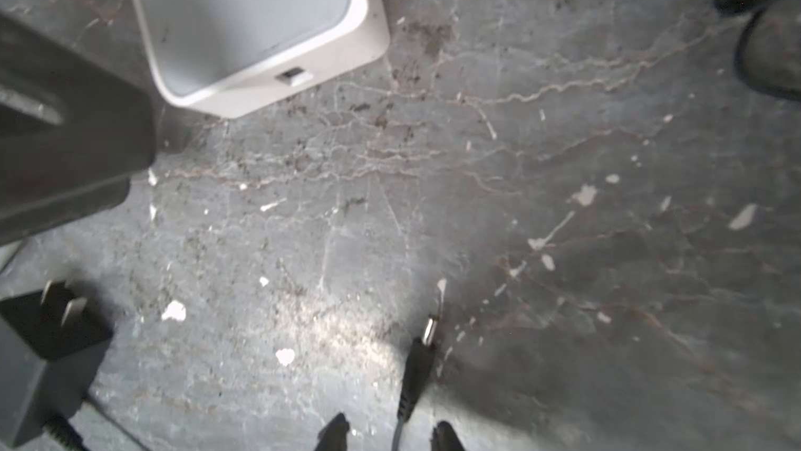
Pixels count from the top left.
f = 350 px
<question>If the image centre were the origin and the x-axis pointed right, would the plug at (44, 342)'s x value be negative or positive? Format: JSON</question>
<answer>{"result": "negative"}</answer>
<question>A crop window starts centred on the image; to bring it closer to the plug, should it slide left or right? Format: JSON</question>
<answer>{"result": "left"}</answer>
